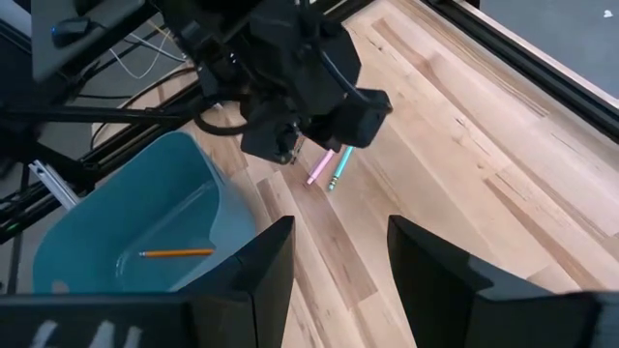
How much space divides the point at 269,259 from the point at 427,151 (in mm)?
400

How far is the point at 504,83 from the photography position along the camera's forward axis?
1.437 feet

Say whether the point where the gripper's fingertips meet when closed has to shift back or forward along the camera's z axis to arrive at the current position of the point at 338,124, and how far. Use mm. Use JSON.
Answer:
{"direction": "forward", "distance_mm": 201}

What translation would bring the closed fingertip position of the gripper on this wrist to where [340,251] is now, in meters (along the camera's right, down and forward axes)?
(0.024, 0.083, 0.302)

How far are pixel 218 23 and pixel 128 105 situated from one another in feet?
2.041

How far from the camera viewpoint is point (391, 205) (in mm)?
416

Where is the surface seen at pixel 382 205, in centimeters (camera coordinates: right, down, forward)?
(9.0, 4.2, 42.0)

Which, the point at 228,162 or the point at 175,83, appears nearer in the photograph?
the point at 228,162

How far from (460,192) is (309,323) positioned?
248 mm

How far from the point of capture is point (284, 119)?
30.1cm

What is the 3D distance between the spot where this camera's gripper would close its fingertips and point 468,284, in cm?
5.2

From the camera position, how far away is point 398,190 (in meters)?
0.421

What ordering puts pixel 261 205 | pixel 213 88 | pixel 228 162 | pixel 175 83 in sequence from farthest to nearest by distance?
pixel 175 83, pixel 213 88, pixel 228 162, pixel 261 205

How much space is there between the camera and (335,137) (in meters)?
0.321

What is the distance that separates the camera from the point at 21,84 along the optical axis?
2369 mm

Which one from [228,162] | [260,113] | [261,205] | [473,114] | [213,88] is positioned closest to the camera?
[260,113]

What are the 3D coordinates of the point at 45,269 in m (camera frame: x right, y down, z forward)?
(-0.365, 0.129, 0.422)

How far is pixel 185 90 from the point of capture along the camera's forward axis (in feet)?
2.162

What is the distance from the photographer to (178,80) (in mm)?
706

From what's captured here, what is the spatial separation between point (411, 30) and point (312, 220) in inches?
14.52

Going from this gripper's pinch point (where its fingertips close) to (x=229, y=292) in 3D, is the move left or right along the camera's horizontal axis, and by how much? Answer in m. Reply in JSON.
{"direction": "left", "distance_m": 0.026}

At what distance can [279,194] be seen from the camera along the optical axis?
0.482 metres

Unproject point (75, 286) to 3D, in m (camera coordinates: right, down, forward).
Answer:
(-0.342, 0.161, 0.444)

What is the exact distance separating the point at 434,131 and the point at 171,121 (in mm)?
486

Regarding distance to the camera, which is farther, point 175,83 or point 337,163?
point 175,83

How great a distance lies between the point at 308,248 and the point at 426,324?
0.358 m

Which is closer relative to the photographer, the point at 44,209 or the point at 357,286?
the point at 357,286
